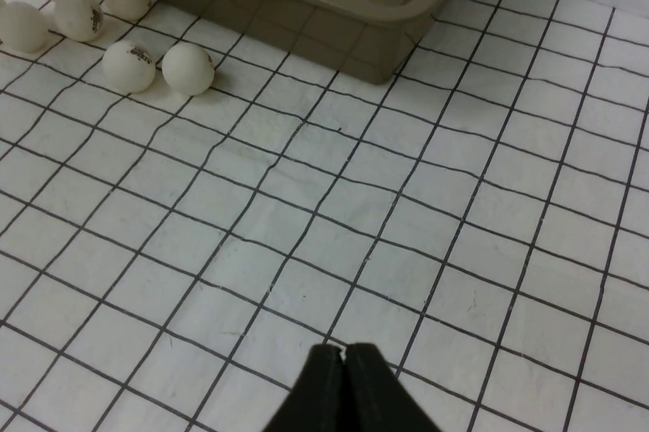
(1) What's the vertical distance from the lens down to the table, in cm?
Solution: around 33.8 centimeters
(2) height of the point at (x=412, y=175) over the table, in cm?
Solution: around 0.0 centimeters
